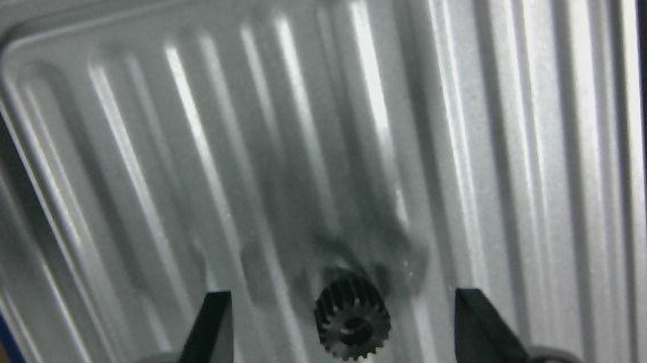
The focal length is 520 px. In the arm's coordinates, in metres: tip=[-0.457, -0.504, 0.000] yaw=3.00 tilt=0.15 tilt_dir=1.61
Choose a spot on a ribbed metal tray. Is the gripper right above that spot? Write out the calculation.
Ribbed metal tray: pixel (364, 62)
Going straight down, the gripper lands at: (343, 317)
Gap right in the image ≈ 0.006 m
Gap up in the image ≈ 0.078 m
Image right, in the arm's axes = (cos(yaw), sin(yaw)) = (cos(3.00), sin(3.00)) = (-0.990, 0.141)
Image up, in the arm's axes = (-sin(yaw), cos(yaw)) = (-0.141, -0.990)
Move = gap right × image right + gap up × image up = 0.006 × (-0.990, 0.141) + 0.078 × (-0.141, -0.990) = (-0.017, -0.076) m
Goal = tip + move = (-0.457, -0.504) + (-0.017, -0.076) = (-0.474, -0.580) m
Distance to move = √((-0.017)² + (-0.076)²) = 0.078 m
Lined up (within 0.02 m)? 0.078 ≥ 0.02, so no
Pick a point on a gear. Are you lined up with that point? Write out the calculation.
Gear: pixel (352, 316)
Going straight down, the gripper lands at: (343, 317)
Gap right in the image ≈ 0.001 m
Gap up in the image ≈ 0.004 m
Image right, in the arm's axes = (cos(yaw), sin(yaw)) = (cos(3.00), sin(3.00)) = (-0.990, 0.141)
Image up, in the arm's axes = (-sin(yaw), cos(yaw)) = (-0.141, -0.990)
Move = gap right × image right + gap up × image up = 0.001 × (-0.990, 0.141) + 0.004 × (-0.141, -0.990) = (-0.002, -0.004) m
Goal = tip + move = (-0.457, -0.504) + (-0.002, -0.004) = (-0.459, -0.508) m
Distance to move = √((-0.002)² + (-0.004)²) = 0.004 m
Lined up (within 0.02 m)? 0.004 < 0.02, so yes
